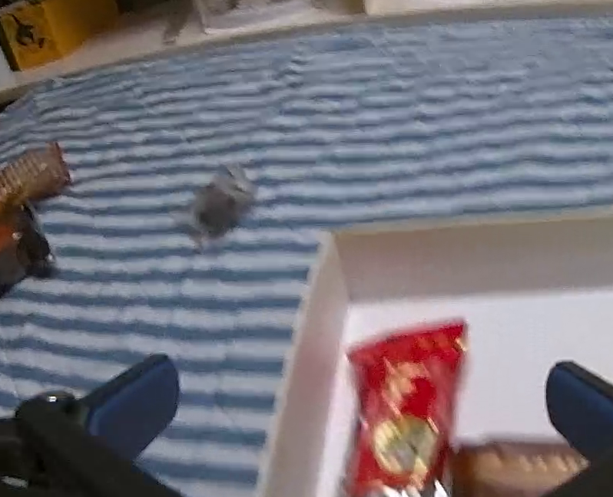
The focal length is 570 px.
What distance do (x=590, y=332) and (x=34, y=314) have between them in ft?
1.120

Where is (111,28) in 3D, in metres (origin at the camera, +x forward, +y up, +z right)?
(0.785, 0.327, -0.300)

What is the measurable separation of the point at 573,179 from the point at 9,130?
571 millimetres

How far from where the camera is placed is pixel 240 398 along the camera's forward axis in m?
0.291

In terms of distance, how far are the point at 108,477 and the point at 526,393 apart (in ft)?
0.755

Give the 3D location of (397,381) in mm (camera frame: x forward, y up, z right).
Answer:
(246, -59, 39)

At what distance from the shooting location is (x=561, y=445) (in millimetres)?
217

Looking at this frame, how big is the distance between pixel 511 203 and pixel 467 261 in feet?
0.234

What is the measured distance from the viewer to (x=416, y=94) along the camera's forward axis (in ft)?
1.456

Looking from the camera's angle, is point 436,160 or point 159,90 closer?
point 436,160

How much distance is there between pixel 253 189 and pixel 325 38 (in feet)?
0.789

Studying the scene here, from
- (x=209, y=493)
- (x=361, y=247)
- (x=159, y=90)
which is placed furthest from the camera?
(x=159, y=90)

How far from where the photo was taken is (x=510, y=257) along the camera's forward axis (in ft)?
0.942

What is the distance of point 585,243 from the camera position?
0.893 ft

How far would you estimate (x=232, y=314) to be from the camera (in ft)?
1.084

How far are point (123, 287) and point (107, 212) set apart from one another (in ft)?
0.271

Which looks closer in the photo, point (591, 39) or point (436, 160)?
point (436, 160)

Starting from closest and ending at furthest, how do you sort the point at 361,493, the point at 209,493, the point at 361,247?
the point at 361,493 → the point at 209,493 → the point at 361,247

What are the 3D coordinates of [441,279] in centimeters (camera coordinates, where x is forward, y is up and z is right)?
(30.4, -1.7, 7.3)

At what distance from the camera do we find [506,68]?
1.457ft

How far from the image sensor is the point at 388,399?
23.9 centimetres

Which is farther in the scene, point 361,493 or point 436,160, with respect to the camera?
point 436,160

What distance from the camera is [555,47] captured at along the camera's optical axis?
457 millimetres
